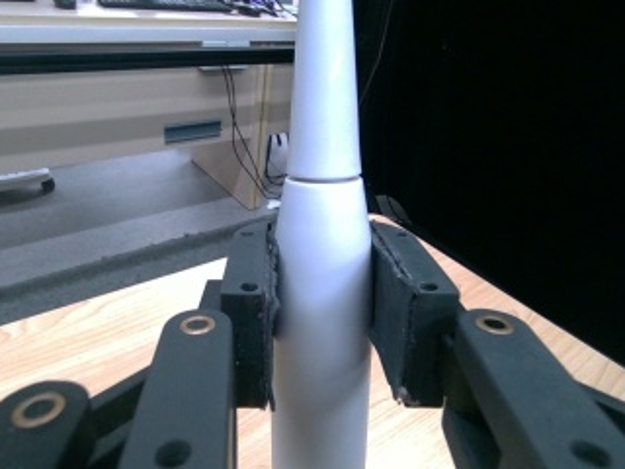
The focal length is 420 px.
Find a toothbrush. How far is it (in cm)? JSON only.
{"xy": [325, 294], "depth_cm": 9.2}
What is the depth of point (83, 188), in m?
1.76
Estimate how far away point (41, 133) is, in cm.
119.4
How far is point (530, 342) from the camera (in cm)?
6.5
